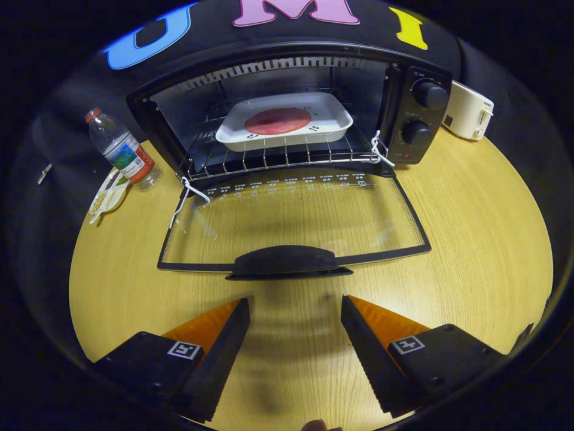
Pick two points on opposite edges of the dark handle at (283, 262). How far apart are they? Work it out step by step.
True span ≈ 9.9 cm
Endpoints: (233, 264), (337, 260)
Apparent span = √((337 - 233)² + (264 - 260)²) = 104 px
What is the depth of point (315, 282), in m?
0.184
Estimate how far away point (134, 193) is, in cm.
29.2
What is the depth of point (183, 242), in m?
0.218
